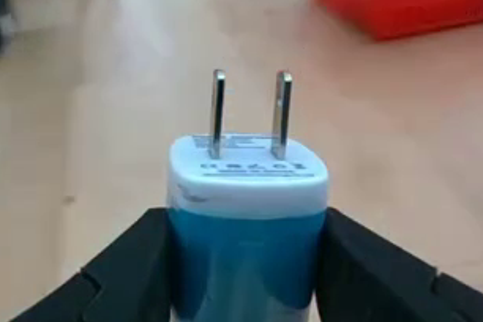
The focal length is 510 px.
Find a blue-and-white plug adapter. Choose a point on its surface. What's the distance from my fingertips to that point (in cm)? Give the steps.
Where the fingertips would meet: at (240, 229), depth ≈ 10.9 cm
Blue-and-white plug adapter: at (248, 179), depth ≈ 8.6 cm
Forward = object depth - fingertip depth = 8.6 - 10.9 = -2.3 cm
Right of the fingertips ≈ -0.1 cm
Down from the fingertips ≈ -1.2 cm
Total distance = √(forward² + right² + down²) = √((-2.3)² + (-0.1)² + (-1.2)²) = 2.6 cm
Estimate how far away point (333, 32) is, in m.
0.302
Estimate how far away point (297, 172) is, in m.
0.090
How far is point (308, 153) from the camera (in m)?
0.099
